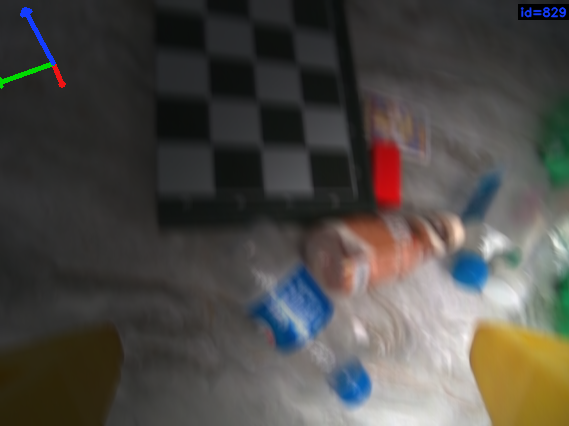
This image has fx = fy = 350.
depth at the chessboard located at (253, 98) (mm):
290
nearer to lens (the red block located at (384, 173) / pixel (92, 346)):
pixel (92, 346)
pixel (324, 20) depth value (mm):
333
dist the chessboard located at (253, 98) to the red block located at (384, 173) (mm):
138
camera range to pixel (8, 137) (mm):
260
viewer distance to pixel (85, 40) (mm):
295
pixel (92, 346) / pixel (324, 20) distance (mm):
342
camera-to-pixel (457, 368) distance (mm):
342
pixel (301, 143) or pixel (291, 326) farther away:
pixel (301, 143)
